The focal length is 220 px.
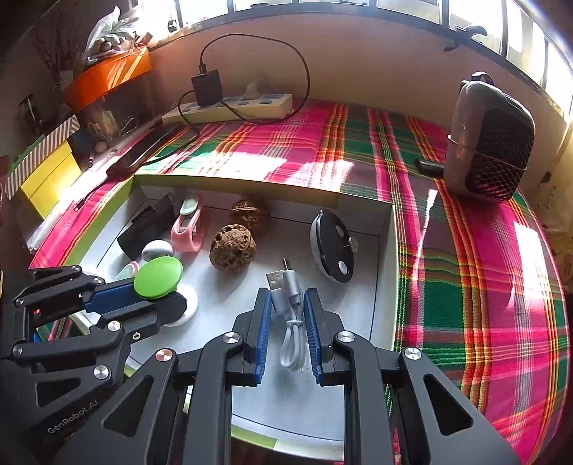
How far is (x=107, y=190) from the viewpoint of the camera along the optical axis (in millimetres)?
239

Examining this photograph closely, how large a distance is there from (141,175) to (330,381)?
0.231 m

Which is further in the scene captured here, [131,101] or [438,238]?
[131,101]

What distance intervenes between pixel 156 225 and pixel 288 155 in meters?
0.159

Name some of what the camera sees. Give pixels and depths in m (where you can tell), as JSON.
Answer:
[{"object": "small grey heater", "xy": [491, 143]}, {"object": "folded white USB cable", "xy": [292, 322]}, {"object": "black charger", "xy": [207, 87], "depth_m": 0.309}, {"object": "white power strip", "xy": [235, 104], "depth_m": 0.319}, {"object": "orange box", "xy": [107, 75]}]

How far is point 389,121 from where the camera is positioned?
31.0 cm

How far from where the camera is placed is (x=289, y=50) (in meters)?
0.306

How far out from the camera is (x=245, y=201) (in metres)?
0.154

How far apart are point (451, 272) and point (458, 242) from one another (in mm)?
37

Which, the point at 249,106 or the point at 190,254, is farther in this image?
the point at 249,106

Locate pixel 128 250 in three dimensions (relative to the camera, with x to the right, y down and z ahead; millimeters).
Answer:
(-128, 9, 147)

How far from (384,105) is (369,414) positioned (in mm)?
464

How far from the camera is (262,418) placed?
0.294 ft

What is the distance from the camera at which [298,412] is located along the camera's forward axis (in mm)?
91

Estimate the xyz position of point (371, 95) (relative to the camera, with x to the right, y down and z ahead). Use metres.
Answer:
(0.169, -0.279, 0.335)

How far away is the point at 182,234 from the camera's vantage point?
0.479ft

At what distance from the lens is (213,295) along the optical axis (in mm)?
138

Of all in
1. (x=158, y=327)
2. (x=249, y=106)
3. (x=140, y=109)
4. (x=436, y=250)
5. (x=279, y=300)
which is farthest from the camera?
(x=140, y=109)
